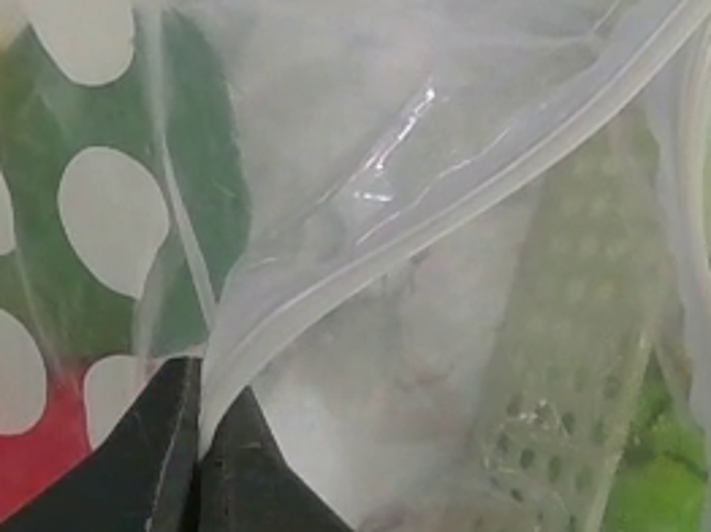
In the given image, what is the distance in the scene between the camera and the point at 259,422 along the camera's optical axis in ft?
0.39

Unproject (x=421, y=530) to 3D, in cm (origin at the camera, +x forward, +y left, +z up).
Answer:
(39.4, -2.3, -9.7)

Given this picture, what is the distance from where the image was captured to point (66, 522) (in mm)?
87

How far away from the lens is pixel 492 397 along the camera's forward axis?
395mm

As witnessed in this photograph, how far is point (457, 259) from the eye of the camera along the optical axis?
392 millimetres

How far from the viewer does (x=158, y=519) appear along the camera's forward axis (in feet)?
0.29

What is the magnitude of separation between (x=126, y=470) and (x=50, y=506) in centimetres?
1.1

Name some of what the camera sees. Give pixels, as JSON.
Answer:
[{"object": "zipper", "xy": [459, 210]}, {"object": "zip-top bag", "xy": [294, 123]}]

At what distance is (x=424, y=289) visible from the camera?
15.25 inches

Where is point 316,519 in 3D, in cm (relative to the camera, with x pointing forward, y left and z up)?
(9.1, 0.4, -2.2)

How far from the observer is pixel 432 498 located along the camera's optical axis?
15.58 inches

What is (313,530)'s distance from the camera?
0.09 metres
